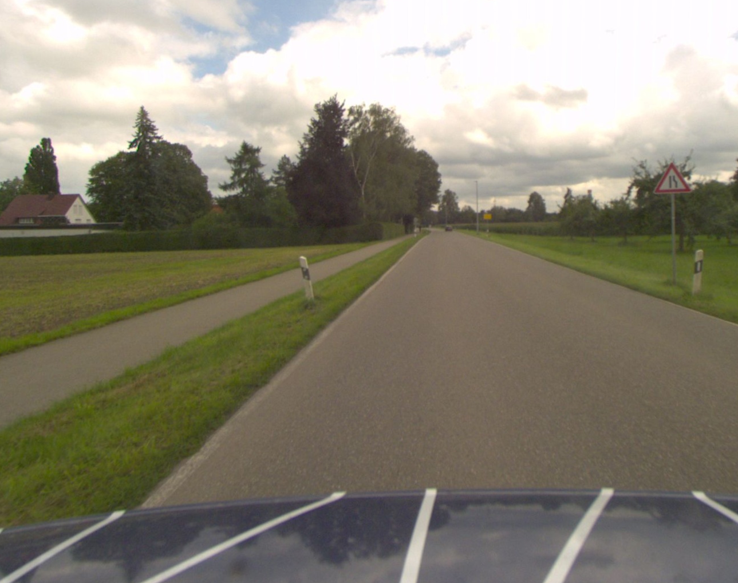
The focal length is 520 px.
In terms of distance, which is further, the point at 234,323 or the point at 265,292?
the point at 265,292

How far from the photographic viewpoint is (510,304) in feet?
33.7

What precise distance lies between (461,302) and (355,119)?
2834 inches

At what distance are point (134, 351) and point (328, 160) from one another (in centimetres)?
6191

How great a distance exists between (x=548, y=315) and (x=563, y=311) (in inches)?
22.6

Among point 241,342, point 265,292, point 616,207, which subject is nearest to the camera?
point 241,342

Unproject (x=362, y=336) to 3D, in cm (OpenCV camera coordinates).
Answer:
(-4, 65, 810)

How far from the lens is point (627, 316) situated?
9021 millimetres

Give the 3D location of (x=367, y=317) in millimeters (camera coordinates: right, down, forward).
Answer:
(47, 441, 9664)

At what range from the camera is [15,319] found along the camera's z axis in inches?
663

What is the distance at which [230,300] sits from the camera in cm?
1618

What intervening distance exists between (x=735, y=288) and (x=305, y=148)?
63925mm

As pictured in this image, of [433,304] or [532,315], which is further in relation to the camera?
[433,304]

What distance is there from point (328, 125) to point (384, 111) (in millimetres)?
10837

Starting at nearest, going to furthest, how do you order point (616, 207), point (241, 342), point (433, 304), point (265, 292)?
point (241, 342), point (433, 304), point (265, 292), point (616, 207)

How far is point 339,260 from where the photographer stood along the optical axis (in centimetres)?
3255

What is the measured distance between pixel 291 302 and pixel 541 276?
7.49 m

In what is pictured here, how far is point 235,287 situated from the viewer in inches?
767

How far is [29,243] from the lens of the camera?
274 ft

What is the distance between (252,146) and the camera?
256 ft

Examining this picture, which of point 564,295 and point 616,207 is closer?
point 564,295

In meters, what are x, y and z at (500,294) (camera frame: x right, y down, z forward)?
(3.09, 0.07, 11.80)

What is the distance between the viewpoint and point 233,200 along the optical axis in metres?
76.0
